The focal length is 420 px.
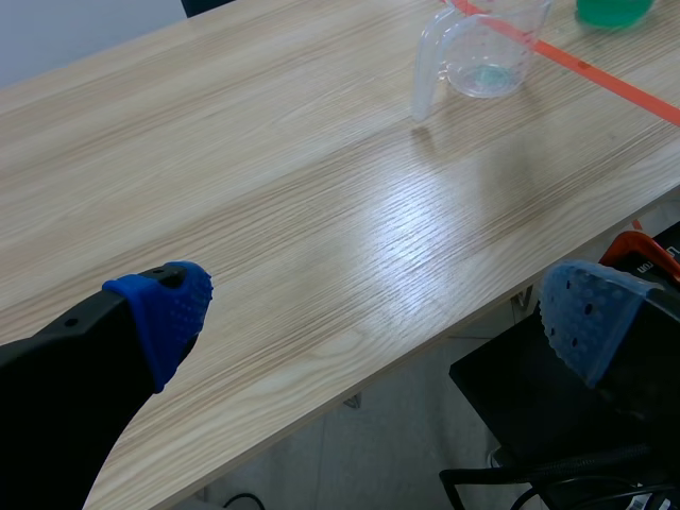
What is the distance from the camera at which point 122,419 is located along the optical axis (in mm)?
86

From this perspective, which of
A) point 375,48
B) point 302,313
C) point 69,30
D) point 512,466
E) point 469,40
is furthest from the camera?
point 69,30

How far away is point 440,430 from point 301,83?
0.805 metres

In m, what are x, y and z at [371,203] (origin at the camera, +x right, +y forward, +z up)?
(0.023, 0.350, 0.050)

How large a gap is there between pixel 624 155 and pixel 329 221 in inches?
9.93

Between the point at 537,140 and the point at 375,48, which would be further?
the point at 375,48

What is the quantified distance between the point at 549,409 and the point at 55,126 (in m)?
0.649

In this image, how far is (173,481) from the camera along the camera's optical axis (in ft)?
0.801

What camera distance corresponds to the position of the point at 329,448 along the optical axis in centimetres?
95.8

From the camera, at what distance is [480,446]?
3.016 feet

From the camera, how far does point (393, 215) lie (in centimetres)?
33.9

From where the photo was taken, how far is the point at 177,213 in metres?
0.371

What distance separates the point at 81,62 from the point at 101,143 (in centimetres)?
20.9

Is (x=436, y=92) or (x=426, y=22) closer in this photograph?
(x=436, y=92)

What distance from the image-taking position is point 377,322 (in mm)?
287

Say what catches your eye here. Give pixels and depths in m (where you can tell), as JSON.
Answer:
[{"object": "clear cup", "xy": [483, 53]}, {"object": "green cup", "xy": [613, 11]}, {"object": "dark chair", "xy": [553, 426], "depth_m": 0.456}]

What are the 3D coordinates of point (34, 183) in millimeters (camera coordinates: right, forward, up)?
(-315, 421, 82)

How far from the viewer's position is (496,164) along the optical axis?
358 millimetres
